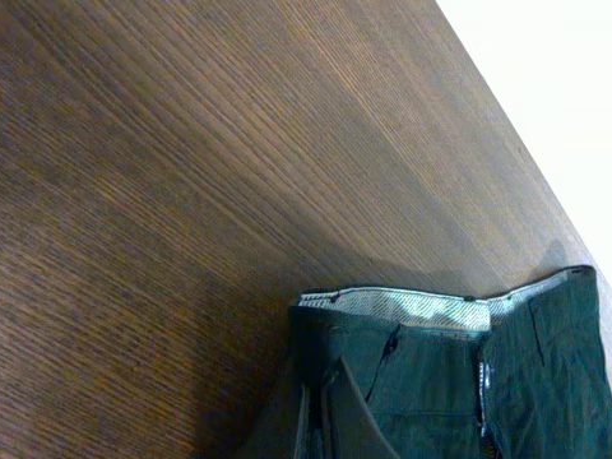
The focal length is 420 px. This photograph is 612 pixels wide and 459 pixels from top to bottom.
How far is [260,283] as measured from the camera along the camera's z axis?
179 millimetres

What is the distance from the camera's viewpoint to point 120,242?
0.479ft

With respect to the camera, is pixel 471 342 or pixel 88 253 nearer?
pixel 88 253

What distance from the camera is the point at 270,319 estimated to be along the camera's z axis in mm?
179

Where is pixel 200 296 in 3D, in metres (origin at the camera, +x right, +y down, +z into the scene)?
(-0.040, 0.026, 0.161)

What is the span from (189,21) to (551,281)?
353mm

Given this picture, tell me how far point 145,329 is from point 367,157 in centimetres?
14.9

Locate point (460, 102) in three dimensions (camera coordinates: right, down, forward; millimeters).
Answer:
(120, -98, 316)

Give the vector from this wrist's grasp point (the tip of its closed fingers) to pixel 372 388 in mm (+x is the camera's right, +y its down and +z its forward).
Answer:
(32, 47, 113)

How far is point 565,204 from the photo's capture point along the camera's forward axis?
0.417 metres

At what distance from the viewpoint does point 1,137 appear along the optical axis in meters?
0.129

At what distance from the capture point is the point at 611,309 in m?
0.472

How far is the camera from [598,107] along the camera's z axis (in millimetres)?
323

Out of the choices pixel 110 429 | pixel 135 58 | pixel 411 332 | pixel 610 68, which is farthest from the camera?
pixel 610 68

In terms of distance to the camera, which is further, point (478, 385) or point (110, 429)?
point (478, 385)

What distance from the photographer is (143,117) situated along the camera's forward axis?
0.158 m

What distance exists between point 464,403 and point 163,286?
20.1cm

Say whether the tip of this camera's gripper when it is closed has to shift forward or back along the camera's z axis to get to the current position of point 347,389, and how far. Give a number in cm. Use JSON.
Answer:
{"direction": "back", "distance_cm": 2.1}

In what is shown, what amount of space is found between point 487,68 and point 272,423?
13.98 inches

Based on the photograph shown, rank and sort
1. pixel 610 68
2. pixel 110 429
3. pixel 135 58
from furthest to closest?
pixel 610 68, pixel 135 58, pixel 110 429

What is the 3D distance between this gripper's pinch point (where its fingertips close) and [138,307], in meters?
0.080

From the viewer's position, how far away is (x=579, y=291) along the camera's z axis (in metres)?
0.387

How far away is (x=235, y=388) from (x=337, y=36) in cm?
19.3

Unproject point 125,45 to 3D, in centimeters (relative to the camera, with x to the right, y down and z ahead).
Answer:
(-6.8, -7.0, 15.8)

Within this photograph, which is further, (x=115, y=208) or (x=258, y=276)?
(x=258, y=276)

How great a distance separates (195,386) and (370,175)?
0.470 feet

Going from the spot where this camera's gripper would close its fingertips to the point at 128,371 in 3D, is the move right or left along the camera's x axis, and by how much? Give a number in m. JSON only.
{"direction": "left", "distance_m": 0.062}
